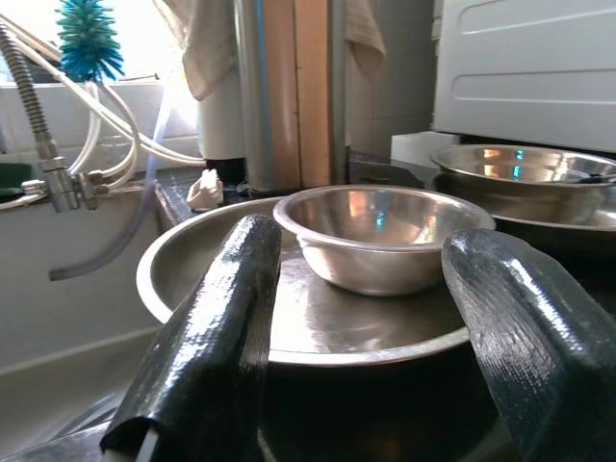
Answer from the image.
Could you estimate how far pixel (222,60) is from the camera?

about 447 mm

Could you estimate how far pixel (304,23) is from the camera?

about 371 mm

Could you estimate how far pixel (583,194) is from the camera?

about 273 mm

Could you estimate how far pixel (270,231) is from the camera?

about 93 mm

